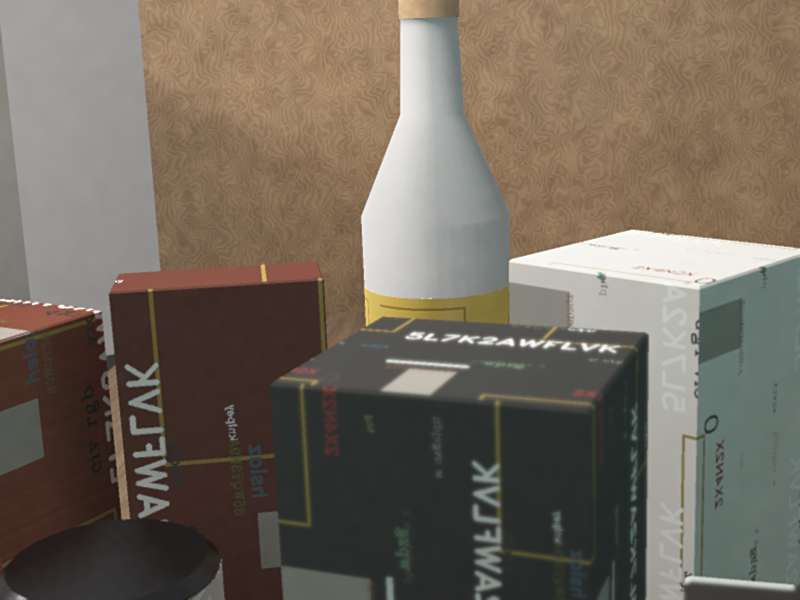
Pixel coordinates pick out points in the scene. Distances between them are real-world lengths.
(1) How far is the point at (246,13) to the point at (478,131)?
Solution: 25.3 centimeters
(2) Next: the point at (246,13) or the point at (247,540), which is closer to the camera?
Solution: The point at (247,540)
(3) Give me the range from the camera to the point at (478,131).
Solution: 115.1 centimeters
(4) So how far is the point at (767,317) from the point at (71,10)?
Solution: 305.5 centimeters
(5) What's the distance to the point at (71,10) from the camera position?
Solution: 317.7 centimeters
